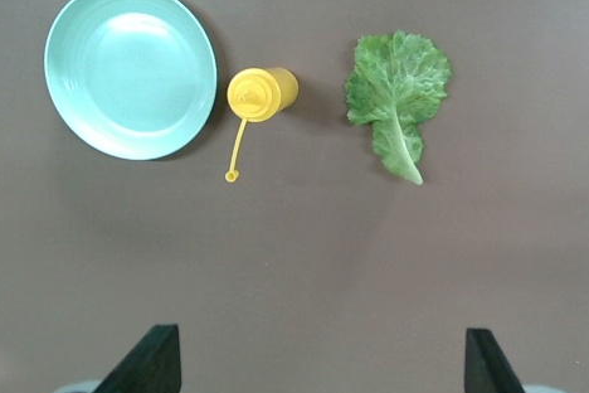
After a horizontal flip of the picture, would the green lettuce leaf sit further to the right or left than the yellow squeeze bottle at (x=259, y=91)?
A: left B: right
=> A
If the yellow squeeze bottle at (x=259, y=91) tows the green lettuce leaf behind it, which way is the pair heading in the image, right or left?
A: left B: right
=> A
